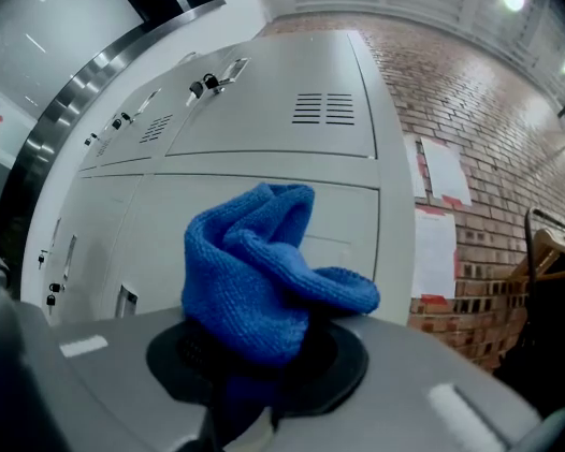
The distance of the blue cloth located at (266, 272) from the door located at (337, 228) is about 7.5 centimetres.
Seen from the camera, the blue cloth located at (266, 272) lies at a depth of 6.3 centimetres.
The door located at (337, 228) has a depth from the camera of 11.9 centimetres.
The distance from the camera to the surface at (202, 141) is 17.4 centimetres.
